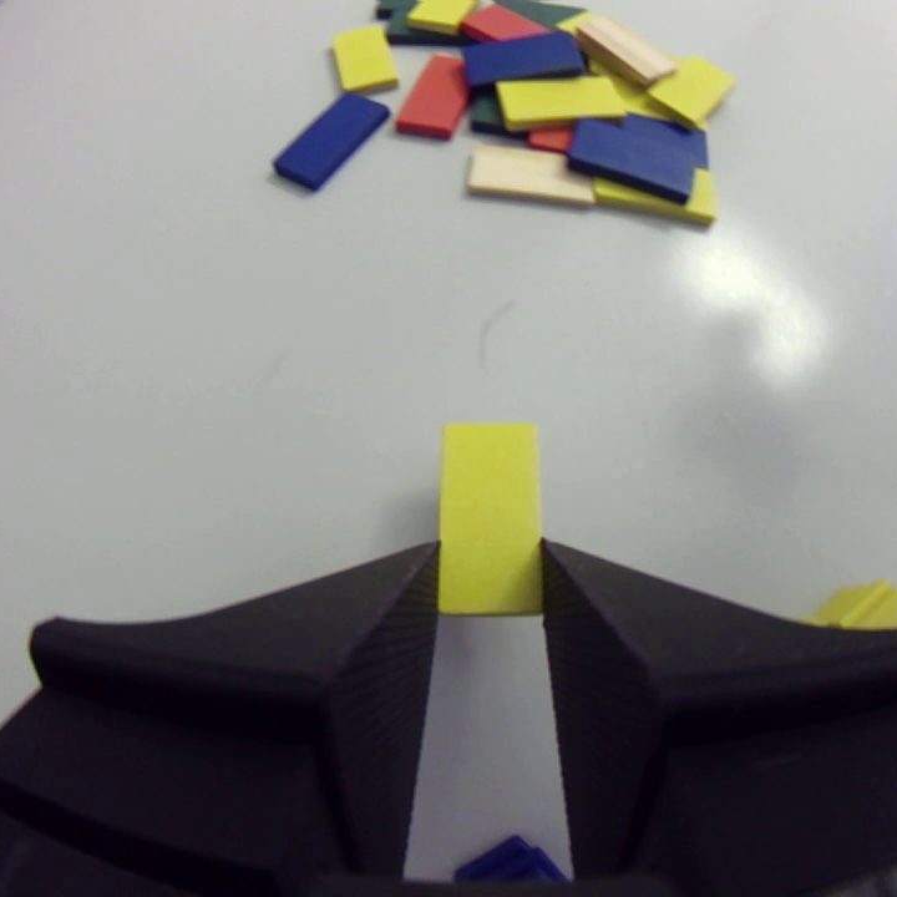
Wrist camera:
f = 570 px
Q1. open gripper how much for the yellow wooden domino brick at (487,450) (cm)? Just the number.
A1. 2.5

Q2. How long is the yellow wooden domino brick at (487,450) in actual size (cm)? Just the number.
A2. 4.9

